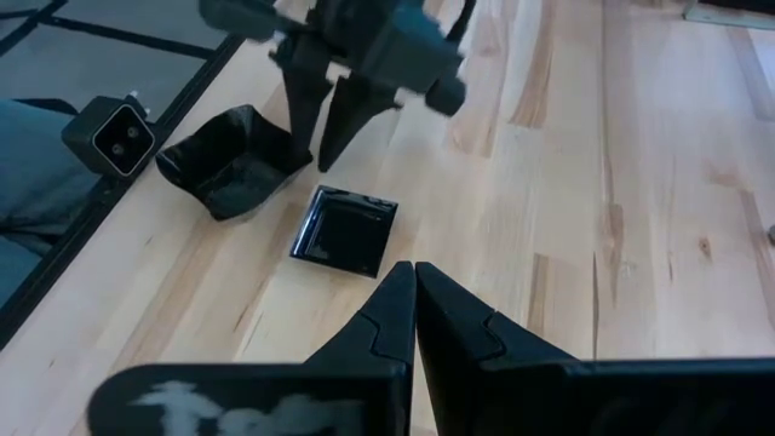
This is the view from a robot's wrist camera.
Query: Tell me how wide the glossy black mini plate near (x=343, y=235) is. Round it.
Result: Approx. 6 cm.
